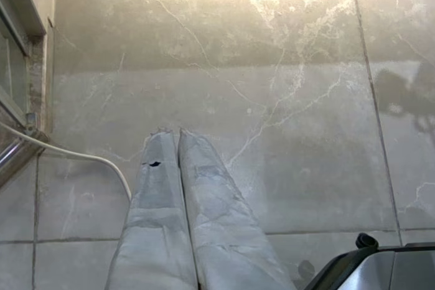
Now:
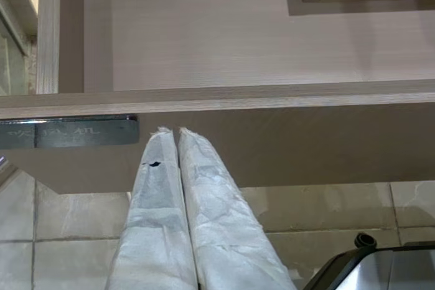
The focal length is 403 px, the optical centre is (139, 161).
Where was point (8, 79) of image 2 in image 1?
[9, 80]
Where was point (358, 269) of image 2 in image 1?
[359, 270]
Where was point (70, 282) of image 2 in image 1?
[70, 283]
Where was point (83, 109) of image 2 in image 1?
moved
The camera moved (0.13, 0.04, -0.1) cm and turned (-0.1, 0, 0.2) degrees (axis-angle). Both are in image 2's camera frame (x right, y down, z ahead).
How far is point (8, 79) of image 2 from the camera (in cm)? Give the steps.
Same point in image 1: (9, 80)
Lens distortion: small
With the camera's turn undone = (9, 80) rotated by (0.1, 0, -0.2) degrees = (9, 80)
Disparity in x = 9 - 8 = 1 px, too small to triangulate
Depth ~ 59.3 cm
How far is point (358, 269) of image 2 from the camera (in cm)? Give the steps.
Same point in image 1: (359, 270)
Lens distortion: small
With the camera's turn undone = (359, 270) rotated by (0.1, 0, -0.2) degrees = (359, 268)
Disparity in x = 359 - 358 = 1 px, too small to triangulate
Depth ~ 40.0 cm
